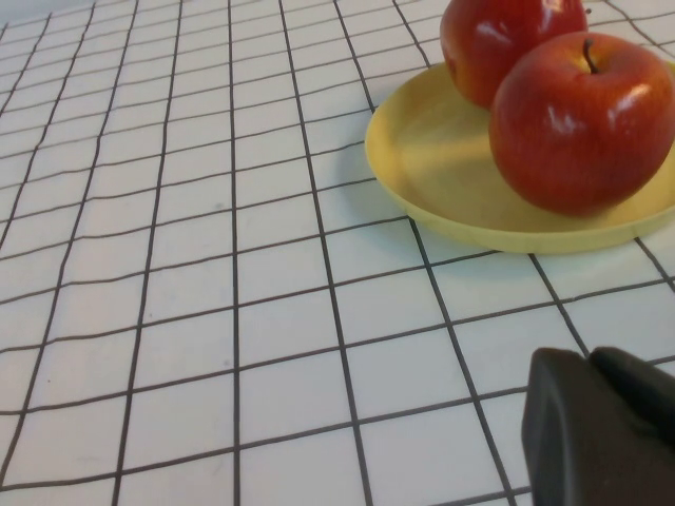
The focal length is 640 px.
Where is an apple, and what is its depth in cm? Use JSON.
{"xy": [582, 118], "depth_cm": 25.9}
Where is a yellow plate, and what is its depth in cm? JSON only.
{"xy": [427, 144], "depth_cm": 37.5}
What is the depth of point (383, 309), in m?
0.29
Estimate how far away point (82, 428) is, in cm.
27.6
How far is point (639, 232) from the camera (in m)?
0.28
